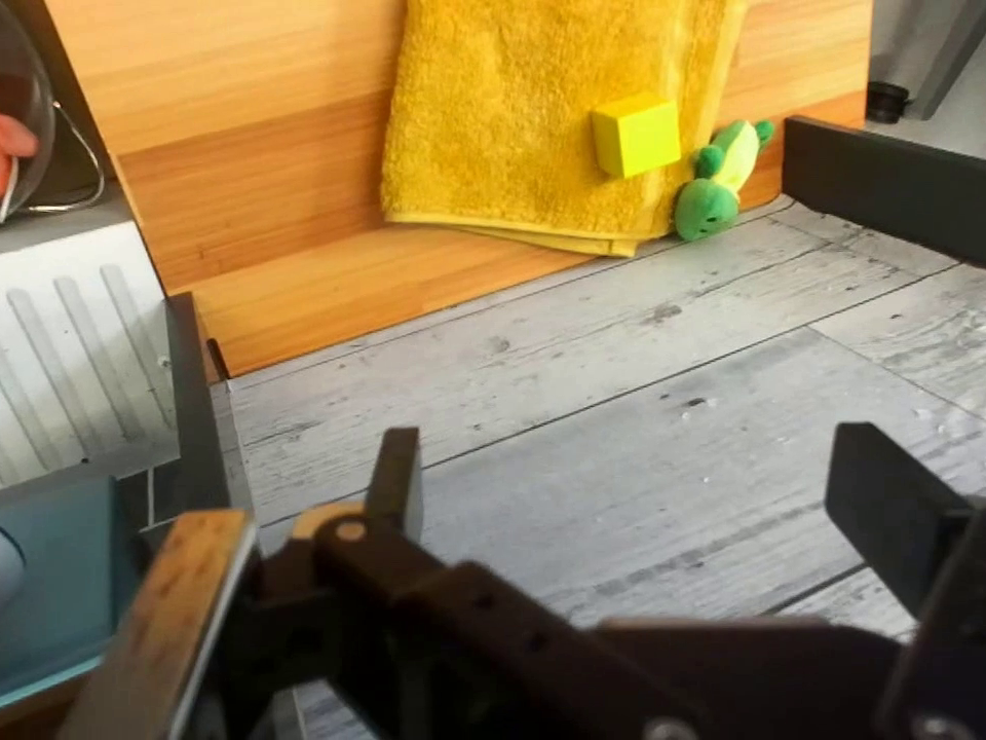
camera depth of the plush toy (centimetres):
39
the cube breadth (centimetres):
4
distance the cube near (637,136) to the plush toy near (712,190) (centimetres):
6
